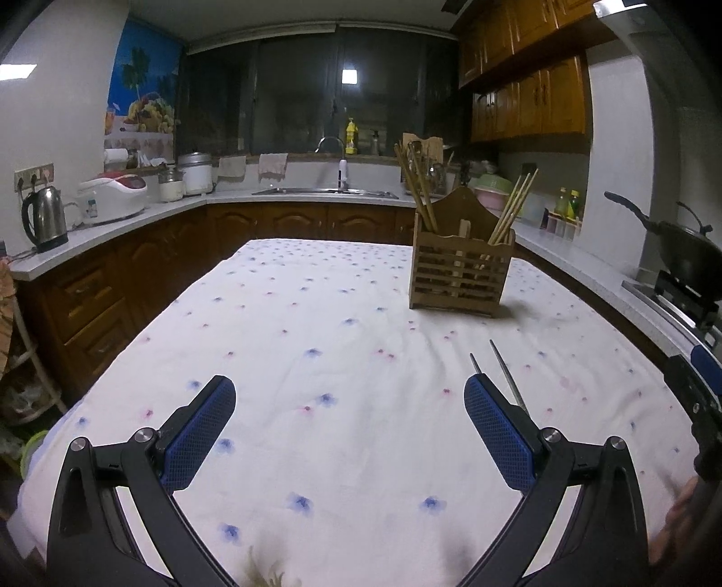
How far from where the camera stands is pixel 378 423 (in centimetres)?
21.4

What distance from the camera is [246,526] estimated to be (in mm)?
122

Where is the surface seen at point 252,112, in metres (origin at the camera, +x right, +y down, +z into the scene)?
(-0.753, -1.454, 1.760)

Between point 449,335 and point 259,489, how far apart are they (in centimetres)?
28.3

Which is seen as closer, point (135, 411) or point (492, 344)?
point (135, 411)

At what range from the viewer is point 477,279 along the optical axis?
14.72 inches

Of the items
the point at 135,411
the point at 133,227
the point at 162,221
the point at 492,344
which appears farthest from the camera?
the point at 162,221

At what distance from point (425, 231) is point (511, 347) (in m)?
0.198

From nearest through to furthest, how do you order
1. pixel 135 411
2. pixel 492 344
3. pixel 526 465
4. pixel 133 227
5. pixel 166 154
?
pixel 526 465, pixel 135 411, pixel 492 344, pixel 133 227, pixel 166 154

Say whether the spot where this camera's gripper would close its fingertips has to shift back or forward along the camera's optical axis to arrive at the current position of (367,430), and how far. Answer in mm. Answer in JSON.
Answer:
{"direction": "forward", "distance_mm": 77}

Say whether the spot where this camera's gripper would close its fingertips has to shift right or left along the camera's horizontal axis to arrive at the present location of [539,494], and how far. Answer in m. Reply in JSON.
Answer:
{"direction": "right", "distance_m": 0.046}

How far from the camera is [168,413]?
0.635ft

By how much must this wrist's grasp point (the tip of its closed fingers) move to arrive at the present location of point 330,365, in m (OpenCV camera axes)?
(-0.018, 0.036, 0.150)

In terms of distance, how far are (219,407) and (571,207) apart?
1.494 metres

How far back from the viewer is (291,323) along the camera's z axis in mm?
351

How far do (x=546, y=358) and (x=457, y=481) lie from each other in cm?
22.9

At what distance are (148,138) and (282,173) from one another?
1.124 m

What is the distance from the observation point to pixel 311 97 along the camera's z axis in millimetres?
1717

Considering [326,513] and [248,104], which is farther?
[248,104]

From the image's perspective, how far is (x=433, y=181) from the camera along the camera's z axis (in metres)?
1.607

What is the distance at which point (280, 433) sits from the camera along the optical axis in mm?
198

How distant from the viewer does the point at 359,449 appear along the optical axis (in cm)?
18.9

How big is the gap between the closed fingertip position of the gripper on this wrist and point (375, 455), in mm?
102

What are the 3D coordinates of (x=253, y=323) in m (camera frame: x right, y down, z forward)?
(-0.120, 0.034, 0.343)

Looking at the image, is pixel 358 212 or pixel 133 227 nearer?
pixel 133 227

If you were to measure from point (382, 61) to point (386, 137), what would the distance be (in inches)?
26.90

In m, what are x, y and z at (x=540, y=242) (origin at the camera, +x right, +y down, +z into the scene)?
(0.633, -0.179, 0.744)
